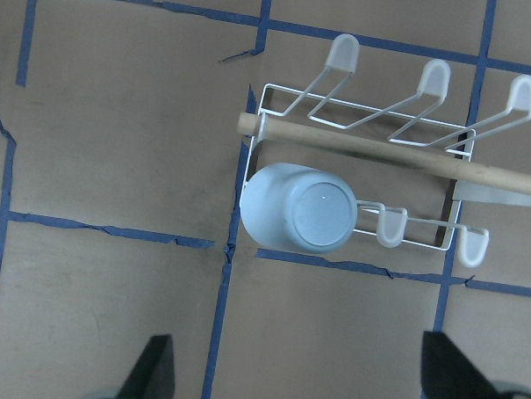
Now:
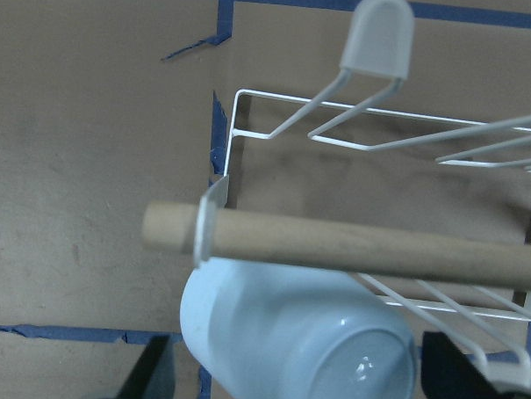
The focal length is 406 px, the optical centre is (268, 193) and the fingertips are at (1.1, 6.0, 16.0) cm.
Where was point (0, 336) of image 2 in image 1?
[93, 232]
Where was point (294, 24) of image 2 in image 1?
[303, 46]
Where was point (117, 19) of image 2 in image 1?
[193, 35]
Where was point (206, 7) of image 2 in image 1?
[250, 31]
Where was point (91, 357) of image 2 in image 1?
[152, 252]
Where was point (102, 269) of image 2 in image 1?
[166, 193]
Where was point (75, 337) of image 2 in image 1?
[142, 237]
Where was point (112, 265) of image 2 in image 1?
[174, 191]
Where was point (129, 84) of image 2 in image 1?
[196, 76]
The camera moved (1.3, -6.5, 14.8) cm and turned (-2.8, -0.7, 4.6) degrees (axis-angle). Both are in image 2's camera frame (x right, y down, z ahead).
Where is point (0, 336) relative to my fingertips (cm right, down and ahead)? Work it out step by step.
In image 1: (93, 232)
Lens distortion: small
With the camera's turn undone = (93, 232) rotated by (2.8, 0.7, -4.6) degrees = (102, 225)
Disparity in y = 225 - 336 = -111 px
Pixels from centre = 225 - 193 = 32 px
Depth = (focal length * move down - pixels from centre * move ahead) / disparity = (406 * (-6.5) - 32 * 14.8) / (-111) = (-2639 - 473.6) / (-111) = -3112.6 / (-111) = 28.0 cm
Right of the camera = (x - centre x) * depth / focal length = (0 - 268) * 28.0 / 406 = -18.5 cm
Down from the camera = (y - centre y) * depth / focal length = (336 - 193) * 28.0 / 406 = 9.9 cm
From the fingertips = (right, down, depth) - fingertips = (-18.5, 9.9, 28.0) - (1.1, 6.0, 16.0) = (-19.6, 3.9, 12.0) cm
Between the fingers? no
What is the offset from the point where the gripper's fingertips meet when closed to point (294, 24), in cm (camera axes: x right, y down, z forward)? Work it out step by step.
In image 1: (303, 46)
Lens distortion: small
With the camera's turn undone = (303, 46) rotated by (2.8, 0.7, -4.6) degrees = (296, 20)
Disparity in y = 20 - 24 = -4 px, too small to triangulate
Depth: about 26.9 cm
Right of the camera = (x - centre x) * depth / focal length = (294 - 268) * 26.9 / 406 = 1.7 cm
Down from the camera = (y - centre y) * depth / focal length = (24 - 193) * 26.9 / 406 = -11.2 cm
From the fingertips = (right, down, depth) - fingertips = (1.7, -11.2, 26.9) - (1.1, 6.0, 16.0) = (0.6, -17.2, 10.9) cm
Between the fingers? no
